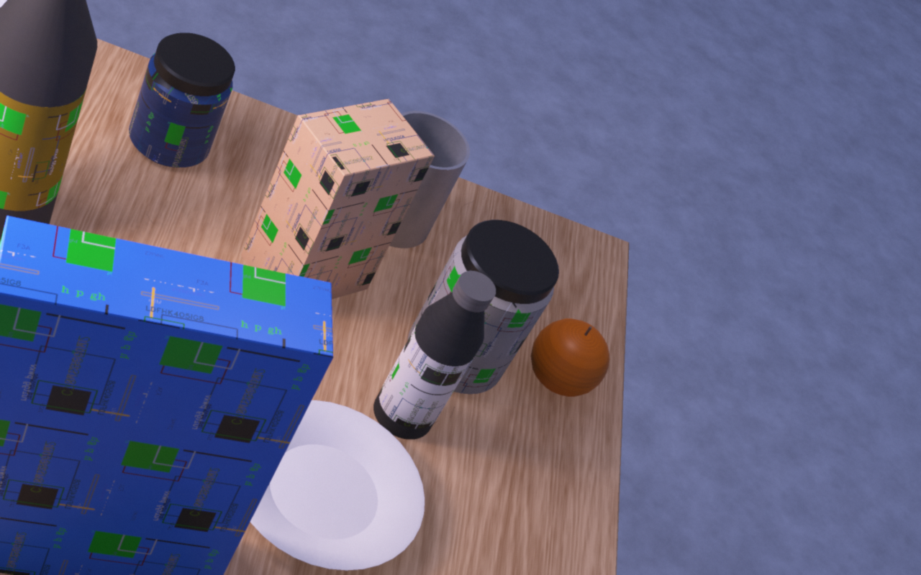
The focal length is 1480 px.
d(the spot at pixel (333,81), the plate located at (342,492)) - 146.0 cm
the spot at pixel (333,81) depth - 249.1 cm
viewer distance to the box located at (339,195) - 114.1 cm
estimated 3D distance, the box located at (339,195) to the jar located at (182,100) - 19.1 cm
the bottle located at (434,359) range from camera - 112.5 cm
